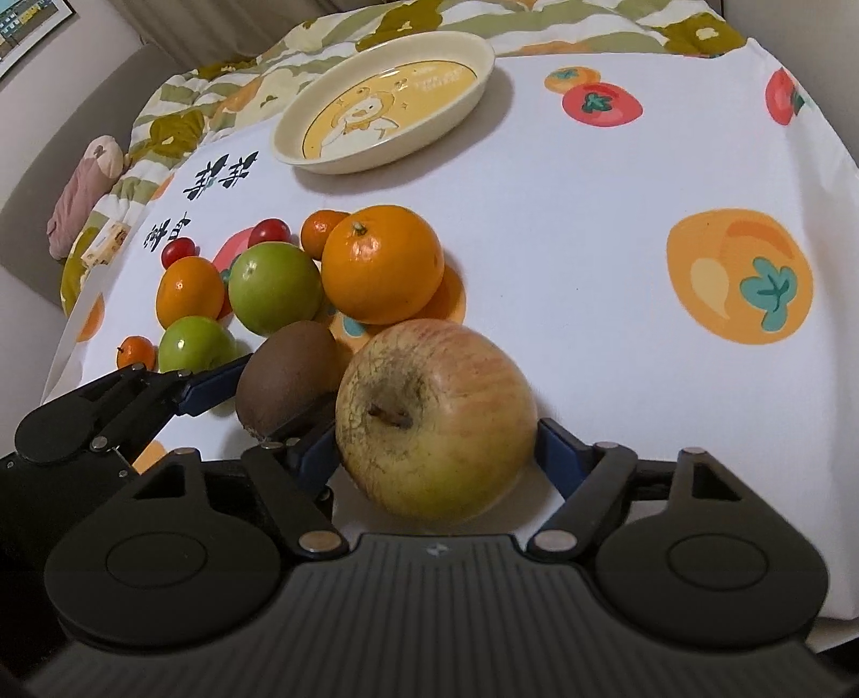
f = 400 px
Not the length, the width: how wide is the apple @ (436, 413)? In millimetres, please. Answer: approx. 59 millimeters
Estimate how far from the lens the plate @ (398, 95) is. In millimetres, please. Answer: approx. 309 millimeters
